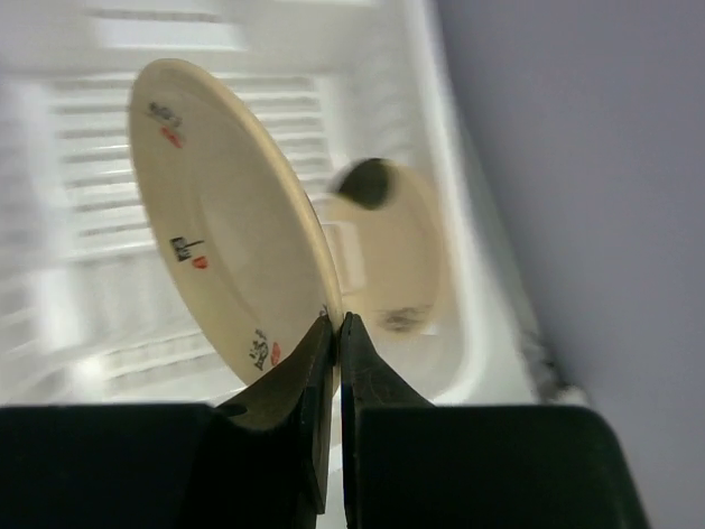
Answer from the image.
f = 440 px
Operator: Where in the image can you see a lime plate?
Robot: I don't see the lime plate anywhere in the frame.
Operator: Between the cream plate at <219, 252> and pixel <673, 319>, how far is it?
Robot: About 16.3in
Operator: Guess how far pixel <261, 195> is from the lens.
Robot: About 6.4in
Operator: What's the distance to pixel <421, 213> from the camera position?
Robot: About 12.9in
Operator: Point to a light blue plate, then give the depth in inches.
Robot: I can't find the light blue plate in this picture.
